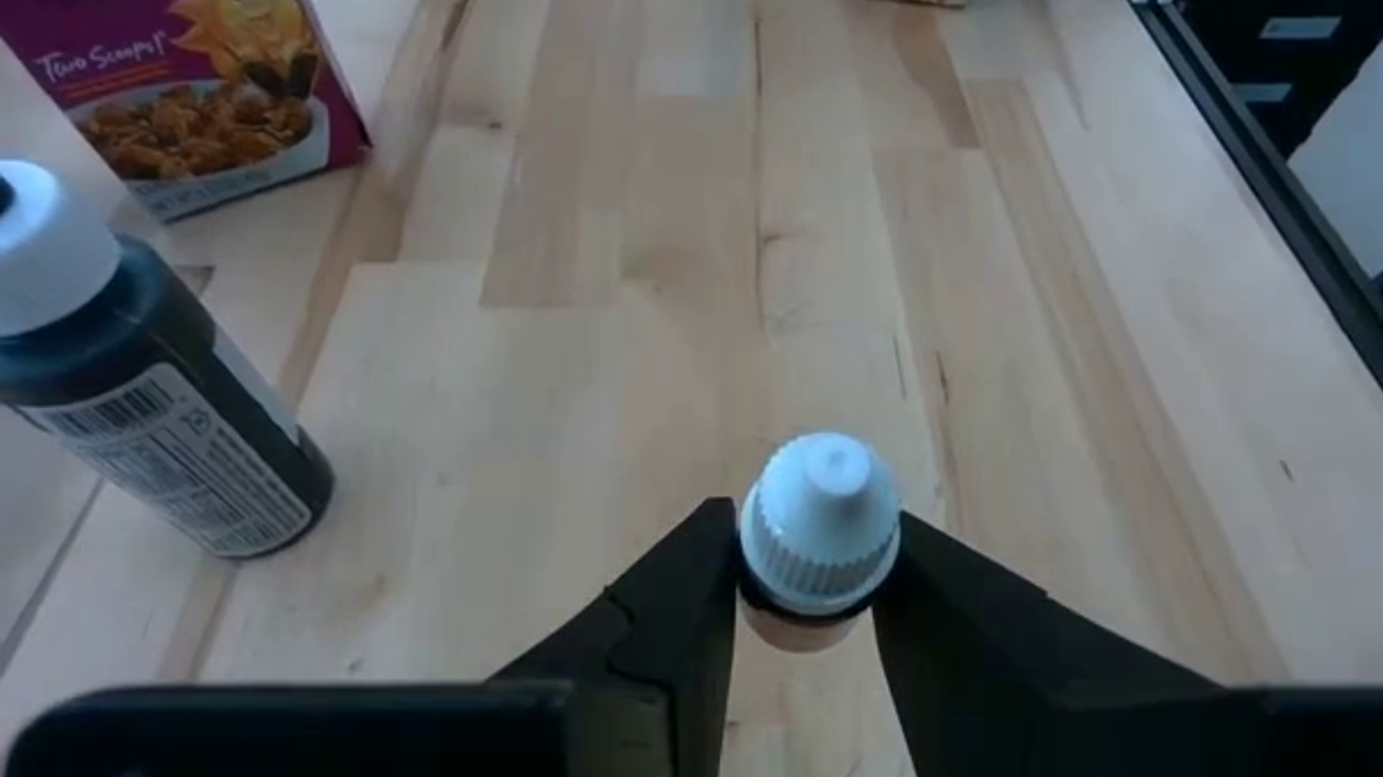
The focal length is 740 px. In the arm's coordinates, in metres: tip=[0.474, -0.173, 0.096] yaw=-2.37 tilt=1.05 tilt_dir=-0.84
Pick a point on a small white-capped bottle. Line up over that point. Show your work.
Small white-capped bottle: at (819, 527)
Where the gripper would land: (758, 697)
Error right in the image ≈ -0.003 m
Error up in the image ≈ -0.016 m, ignoring height (the point only appears above the landing spot because of the viewpoint)
Image right, in the arm's axes = (cos(yaw), sin(yaw)) = (cos(-2.37), sin(-2.37)) = (-0.717, -0.697)
Image up, in the arm's axes = (-sin(yaw), cos(yaw)) = (0.697, -0.717)
Move = error right × image right + error up × image up = -0.003 × (-0.717, -0.697) + (-0.016) × (0.697, -0.717) = (-0.009, 0.014) m
Target = tip + move = (0.474, -0.173) + (-0.009, 0.014) = (0.465, -0.159) m
Distance to move = √((-0.009)² + 0.014²) = 0.017 m
Lined up to begin with (within 0.02 m)? 0.017 < 0.02, so yes
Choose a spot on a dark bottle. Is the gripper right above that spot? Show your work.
Dark bottle: at (149, 377)
Where the gripper would land: (758, 697)
Error right in the image ≈ -0.116 m
Error up in the image ≈ 0.032 m
Image right, in the arm's axes = (cos(yaw), sin(yaw)) = (cos(-2.37), sin(-2.37)) = (-0.717, -0.697)
Image up, in the arm's axes = (-sin(yaw), cos(yaw)) = (0.697, -0.717)
Move = error right × image right + error up × image up = -0.116 × (-0.717, -0.697) + 0.032 × (0.697, -0.717) = (0.105, 0.058) m
Target = tip + move = (0.474, -0.173) + (0.105, 0.058) = (0.579, -0.115) m
Distance to move = √(0.105² + 0.058²) = 0.120 m
Lined up (within 0.02 m)? 0.120 ≥ 0.02, so no
